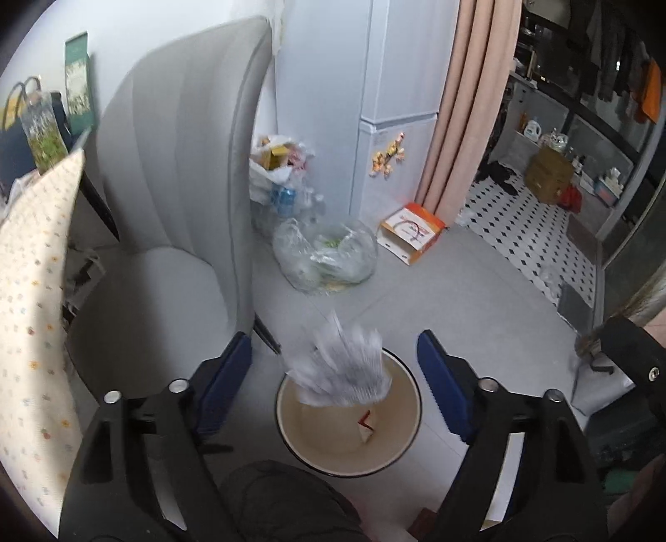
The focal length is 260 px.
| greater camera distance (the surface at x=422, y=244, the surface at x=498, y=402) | The surface at x=422, y=244. |
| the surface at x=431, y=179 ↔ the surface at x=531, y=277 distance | 781 mm. |
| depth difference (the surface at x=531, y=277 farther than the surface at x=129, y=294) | 666 mm. |
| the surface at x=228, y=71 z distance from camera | 212 mm. |
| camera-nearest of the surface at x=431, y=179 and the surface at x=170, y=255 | The surface at x=170, y=255. |
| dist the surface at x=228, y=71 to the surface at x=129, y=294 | 484 mm. |
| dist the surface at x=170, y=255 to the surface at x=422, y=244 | 925 mm. |
